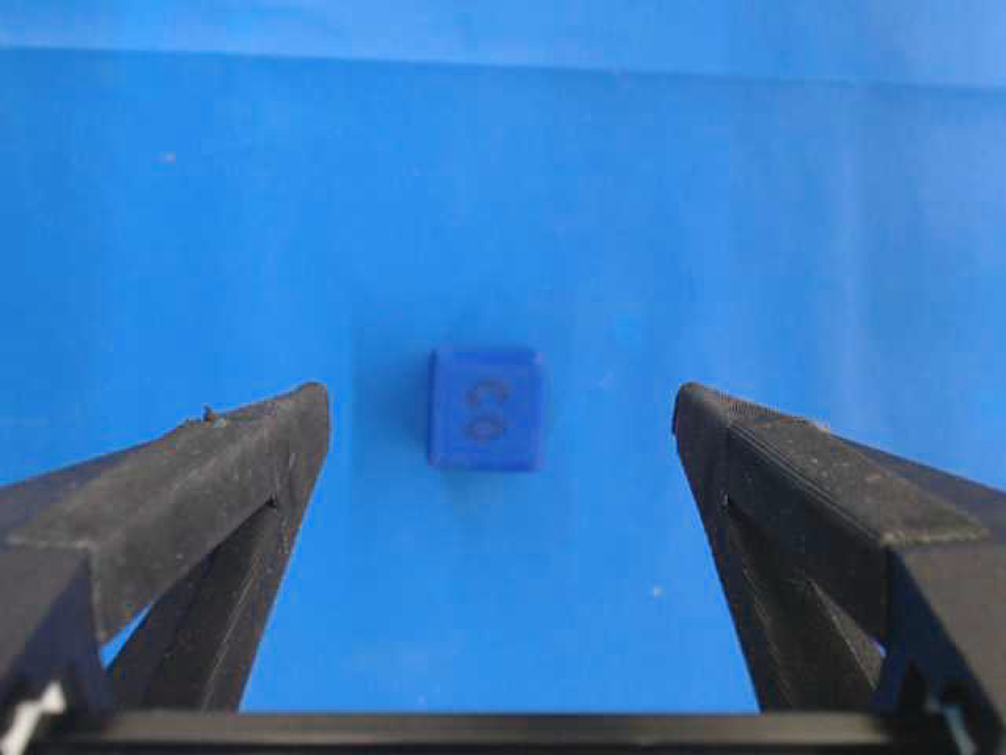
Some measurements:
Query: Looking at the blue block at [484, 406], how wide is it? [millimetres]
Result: The blue block at [484, 406] is approximately 36 mm in width.
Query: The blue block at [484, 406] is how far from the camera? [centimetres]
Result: The blue block at [484, 406] sits 31.7 cm from the camera.
